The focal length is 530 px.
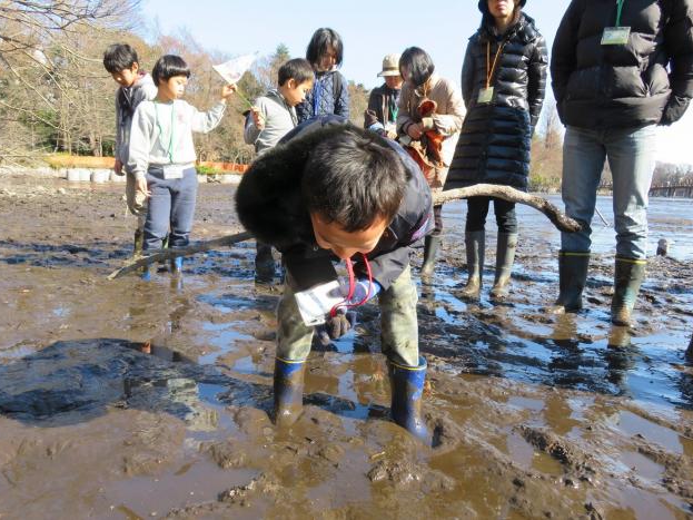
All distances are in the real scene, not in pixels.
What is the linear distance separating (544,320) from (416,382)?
190 cm

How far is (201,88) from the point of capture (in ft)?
135

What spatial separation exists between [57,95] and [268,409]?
950cm

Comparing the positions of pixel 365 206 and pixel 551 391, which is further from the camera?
pixel 551 391

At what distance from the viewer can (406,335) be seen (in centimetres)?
214

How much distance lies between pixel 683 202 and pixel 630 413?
3939cm

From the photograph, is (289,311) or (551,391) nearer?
(289,311)

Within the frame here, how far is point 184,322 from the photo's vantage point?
3.39 metres

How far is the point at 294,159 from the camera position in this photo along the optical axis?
170 cm

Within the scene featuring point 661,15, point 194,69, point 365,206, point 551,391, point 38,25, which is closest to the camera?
point 365,206

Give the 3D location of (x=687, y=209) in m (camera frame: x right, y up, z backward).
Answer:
(14.75, 2.16, -23.11)

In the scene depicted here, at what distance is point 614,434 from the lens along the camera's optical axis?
214cm

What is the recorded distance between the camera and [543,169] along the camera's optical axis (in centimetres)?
6659

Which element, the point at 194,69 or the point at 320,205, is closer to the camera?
the point at 320,205

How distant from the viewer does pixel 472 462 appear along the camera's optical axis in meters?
1.90

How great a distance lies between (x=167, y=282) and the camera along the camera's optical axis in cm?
447

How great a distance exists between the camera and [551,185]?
63057 millimetres

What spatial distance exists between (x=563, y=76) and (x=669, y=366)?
216 centimetres

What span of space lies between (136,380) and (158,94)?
2.88m

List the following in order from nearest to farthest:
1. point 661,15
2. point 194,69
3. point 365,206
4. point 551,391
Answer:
point 365,206
point 551,391
point 661,15
point 194,69

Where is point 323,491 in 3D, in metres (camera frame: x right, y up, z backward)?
(-0.07, -0.73, -1.70)

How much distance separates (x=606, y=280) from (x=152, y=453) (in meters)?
4.84

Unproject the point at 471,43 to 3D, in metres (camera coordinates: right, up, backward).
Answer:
(1.02, 1.76, -4.36)
